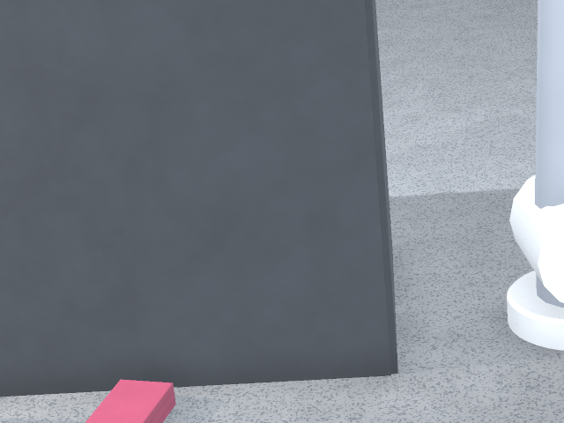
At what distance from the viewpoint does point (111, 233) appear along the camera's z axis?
1.245m

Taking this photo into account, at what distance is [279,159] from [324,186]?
0.155ft

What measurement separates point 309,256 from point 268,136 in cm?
12.2

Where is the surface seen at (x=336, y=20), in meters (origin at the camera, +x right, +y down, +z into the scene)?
(0.047, -0.164, 1.159)

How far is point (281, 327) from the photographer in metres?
1.270

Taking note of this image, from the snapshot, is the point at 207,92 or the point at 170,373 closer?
the point at 207,92

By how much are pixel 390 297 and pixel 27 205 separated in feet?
1.135

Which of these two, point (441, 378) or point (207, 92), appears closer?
point (207, 92)

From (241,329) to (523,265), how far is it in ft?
1.235

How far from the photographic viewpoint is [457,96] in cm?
209.8

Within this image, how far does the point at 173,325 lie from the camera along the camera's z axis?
4.186 feet

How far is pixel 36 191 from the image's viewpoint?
1234mm

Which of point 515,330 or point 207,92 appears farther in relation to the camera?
point 515,330

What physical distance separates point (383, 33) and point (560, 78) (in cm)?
130.8

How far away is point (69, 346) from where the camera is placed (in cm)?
129.1

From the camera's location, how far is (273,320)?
126.8cm

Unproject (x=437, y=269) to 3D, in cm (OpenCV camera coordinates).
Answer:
(17.3, 6.4, 150.0)

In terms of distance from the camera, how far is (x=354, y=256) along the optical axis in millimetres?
1239

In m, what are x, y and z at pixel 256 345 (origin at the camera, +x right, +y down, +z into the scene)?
(-0.024, 0.126, 1.278)

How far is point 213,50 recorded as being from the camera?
46.26 inches

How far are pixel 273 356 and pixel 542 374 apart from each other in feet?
0.827
